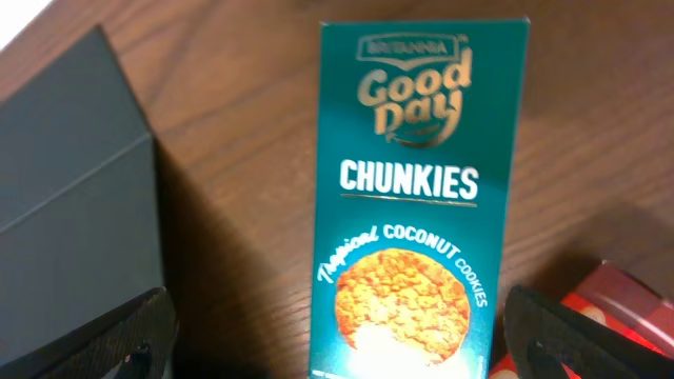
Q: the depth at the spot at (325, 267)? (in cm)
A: 15.1cm
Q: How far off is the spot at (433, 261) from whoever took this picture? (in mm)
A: 138mm
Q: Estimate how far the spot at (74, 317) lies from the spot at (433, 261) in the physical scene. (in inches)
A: 7.8in
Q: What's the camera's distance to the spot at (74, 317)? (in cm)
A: 19.1cm
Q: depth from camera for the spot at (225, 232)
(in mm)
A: 209mm
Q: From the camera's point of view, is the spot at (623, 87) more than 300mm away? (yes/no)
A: no
